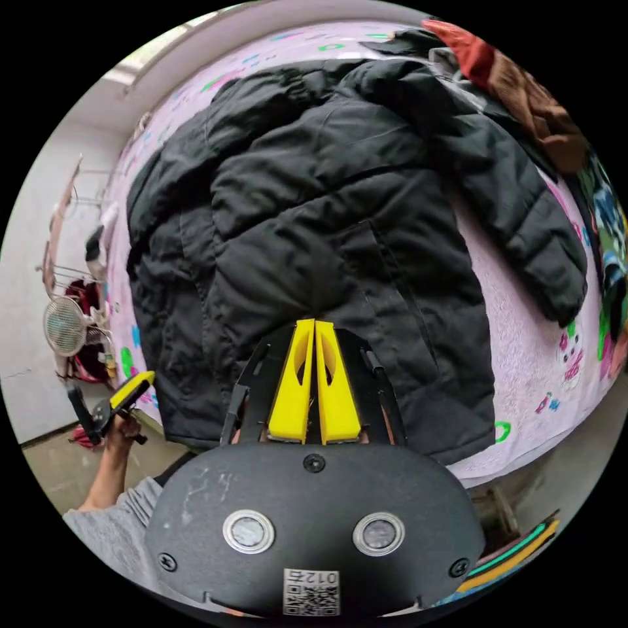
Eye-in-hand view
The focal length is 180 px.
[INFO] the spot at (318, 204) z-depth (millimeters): 289
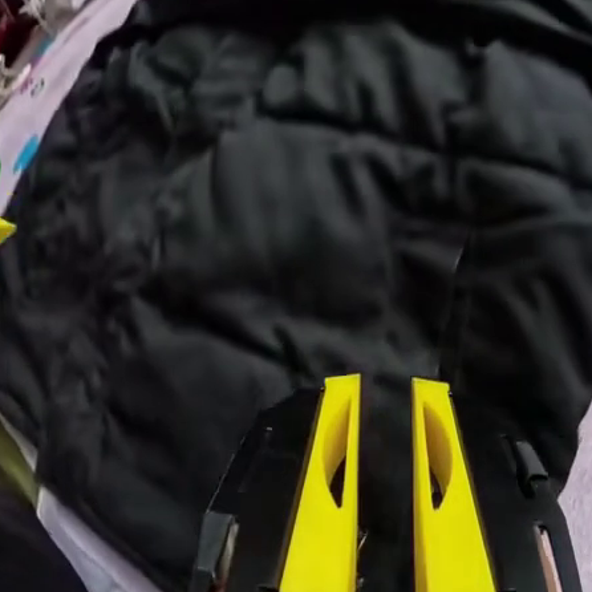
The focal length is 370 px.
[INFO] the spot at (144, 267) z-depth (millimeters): 457
